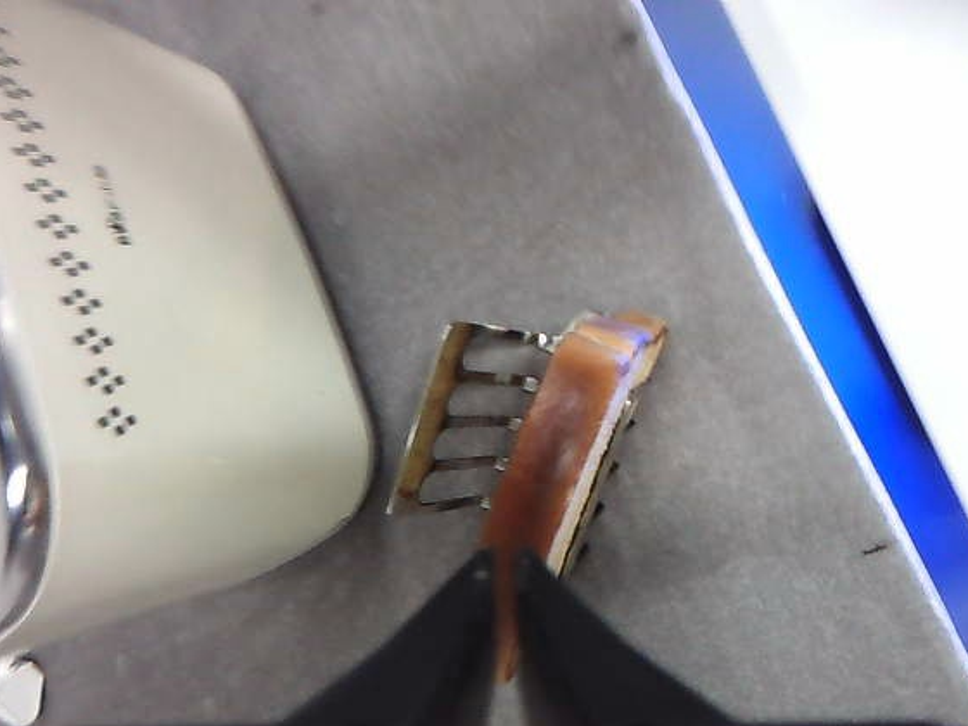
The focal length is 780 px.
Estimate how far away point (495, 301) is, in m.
0.348
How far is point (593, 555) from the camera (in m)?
0.334
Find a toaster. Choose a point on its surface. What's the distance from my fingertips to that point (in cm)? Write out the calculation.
Where the fingertips would meet: at (510, 604), depth ≈ 12.3 cm
Toaster: at (154, 419), depth ≈ 25.7 cm
Ahead = object depth - fingertip depth = 25.7 - 12.3 = 13.4 cm
Right of the fingertips ≈ -11.5 cm
Down from the fingertips ≈ -2.9 cm
Distance = √(ahead² + right² + down²) = √(13.4² + (-11.5)² + (-2.9)²) = 17.9 cm
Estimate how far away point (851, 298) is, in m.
0.291
